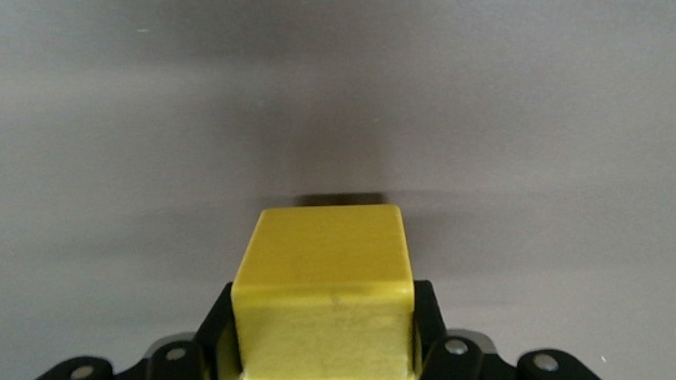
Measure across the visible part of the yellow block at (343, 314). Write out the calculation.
Physical span ≈ 4.7 cm
Endpoints: (235, 316), (411, 313)
Apparent span = √((411 − 235)² + (316 − 313)²) = 176 px
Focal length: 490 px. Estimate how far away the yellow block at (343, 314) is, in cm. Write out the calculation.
Depth = focal length × physical span ÷ apparent span = 490 × 4.7 ÷ 176 = 13.1 cm
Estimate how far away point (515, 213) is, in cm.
18.7
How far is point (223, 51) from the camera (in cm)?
16.9
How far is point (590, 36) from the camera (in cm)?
16.7
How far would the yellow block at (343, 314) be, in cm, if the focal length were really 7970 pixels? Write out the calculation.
Depth = focal length × physical span ÷ apparent span = 7970 × 4.7 ÷ 176 = 212.8 cm
